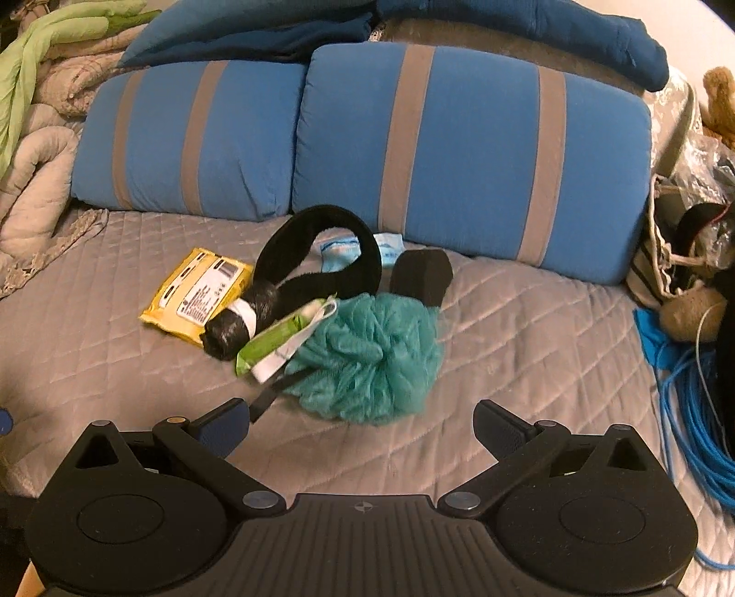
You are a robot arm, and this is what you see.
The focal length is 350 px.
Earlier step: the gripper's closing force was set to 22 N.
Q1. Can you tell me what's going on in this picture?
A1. A black two-fingered gripper is in front of a quilted surface holding a teal mesh pouf, a yellow packet, a black band-like loop and a few other items, with blue cushions behind them and a coiled blue cable at the right.

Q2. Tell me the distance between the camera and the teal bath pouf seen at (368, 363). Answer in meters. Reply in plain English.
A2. It's 0.246 metres away.

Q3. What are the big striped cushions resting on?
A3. They are resting on a quilted, greyish cover.

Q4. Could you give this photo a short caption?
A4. A robot's gripper faces a small pile of household items on a quilted surface.

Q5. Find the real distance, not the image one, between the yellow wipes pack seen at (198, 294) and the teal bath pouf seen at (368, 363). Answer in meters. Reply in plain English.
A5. Close to 0.230 metres.

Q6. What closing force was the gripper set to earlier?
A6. It was set to 22 N.

